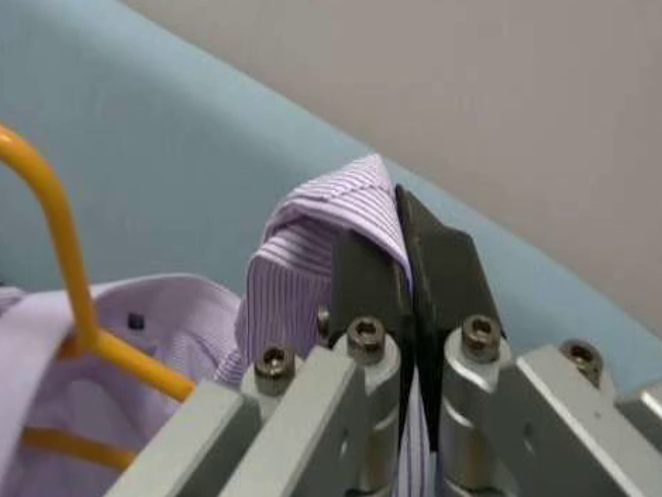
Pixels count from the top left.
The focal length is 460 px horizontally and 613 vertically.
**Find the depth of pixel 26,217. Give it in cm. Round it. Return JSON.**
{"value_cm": 72}

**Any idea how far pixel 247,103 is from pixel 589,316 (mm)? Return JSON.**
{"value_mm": 461}

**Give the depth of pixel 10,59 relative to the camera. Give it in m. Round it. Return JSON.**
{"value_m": 0.66}

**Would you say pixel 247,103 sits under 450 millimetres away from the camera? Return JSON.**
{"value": false}

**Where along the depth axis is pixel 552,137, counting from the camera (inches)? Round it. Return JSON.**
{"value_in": 22}

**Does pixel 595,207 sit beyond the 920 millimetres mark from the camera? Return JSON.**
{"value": false}

